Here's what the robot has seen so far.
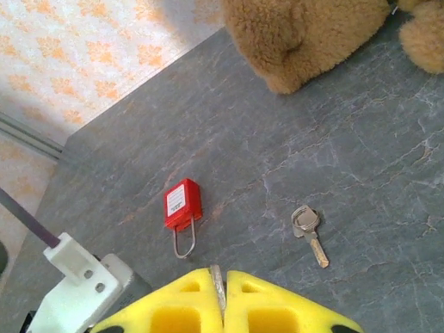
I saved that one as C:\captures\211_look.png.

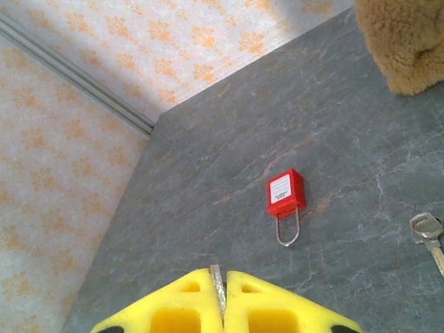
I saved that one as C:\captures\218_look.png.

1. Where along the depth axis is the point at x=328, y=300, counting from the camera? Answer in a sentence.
Looking through the camera, the point at x=328, y=300 is about 11 inches away.
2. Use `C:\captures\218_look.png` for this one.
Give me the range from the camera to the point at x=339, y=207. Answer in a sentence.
The camera depth at the point at x=339, y=207 is 13 inches.
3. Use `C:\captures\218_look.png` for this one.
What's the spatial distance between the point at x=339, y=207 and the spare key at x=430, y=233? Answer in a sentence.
Measured point to point, the point at x=339, y=207 and the spare key at x=430, y=233 are 4 inches apart.
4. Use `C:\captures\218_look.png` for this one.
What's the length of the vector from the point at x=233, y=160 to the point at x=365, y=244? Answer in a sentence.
The point at x=365, y=244 lies at a distance from the point at x=233, y=160 of about 10 inches.
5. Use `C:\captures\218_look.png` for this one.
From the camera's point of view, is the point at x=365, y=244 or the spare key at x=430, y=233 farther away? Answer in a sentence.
Of the spare key at x=430, y=233 and the point at x=365, y=244, the more distant from the viewpoint is the point at x=365, y=244.
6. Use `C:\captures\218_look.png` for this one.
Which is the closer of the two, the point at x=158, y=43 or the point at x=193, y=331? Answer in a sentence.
Comparing how far the point at x=158, y=43 and the point at x=193, y=331 are from the camera, the nearer is the point at x=193, y=331.
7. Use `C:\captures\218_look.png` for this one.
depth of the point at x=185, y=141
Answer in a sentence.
The range from the camera to the point at x=185, y=141 is 27 inches.
